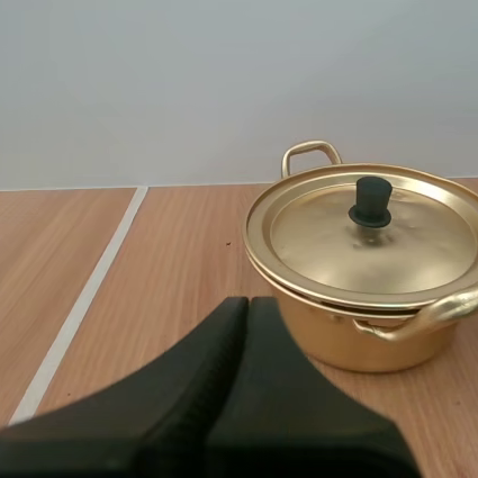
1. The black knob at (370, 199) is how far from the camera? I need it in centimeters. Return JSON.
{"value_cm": 27.4}
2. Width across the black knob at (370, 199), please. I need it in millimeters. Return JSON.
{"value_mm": 21}
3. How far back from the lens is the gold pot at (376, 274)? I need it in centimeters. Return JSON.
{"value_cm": 24.6}
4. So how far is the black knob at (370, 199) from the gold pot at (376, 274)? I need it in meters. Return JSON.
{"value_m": 0.052}
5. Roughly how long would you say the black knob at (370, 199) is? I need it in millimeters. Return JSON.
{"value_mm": 33}
